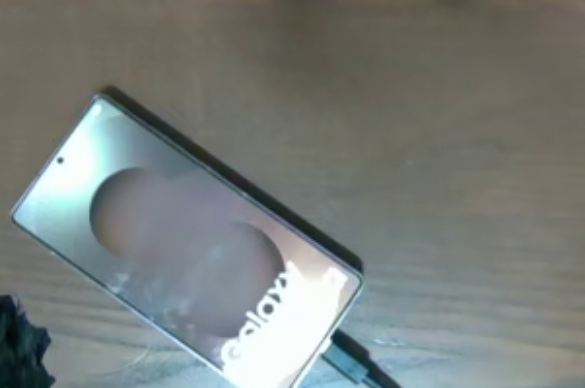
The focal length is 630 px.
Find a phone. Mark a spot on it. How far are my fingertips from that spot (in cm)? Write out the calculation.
Where the fingertips would meet: at (337, 338), depth ≈ 9.5 cm
Phone: at (203, 253), depth ≈ 30.9 cm
Forward = object depth - fingertip depth = 30.9 - 9.5 = 21.4 cm
Right of the fingertips ≈ -6.8 cm
Down from the fingertips ≈ 3.4 cm
Distance = √(forward² + right² + down²) = √(21.4² + (-6.8)² + 3.4²) = 22.7 cm
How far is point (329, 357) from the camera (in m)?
0.310
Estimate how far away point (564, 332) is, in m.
0.320
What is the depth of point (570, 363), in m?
0.318
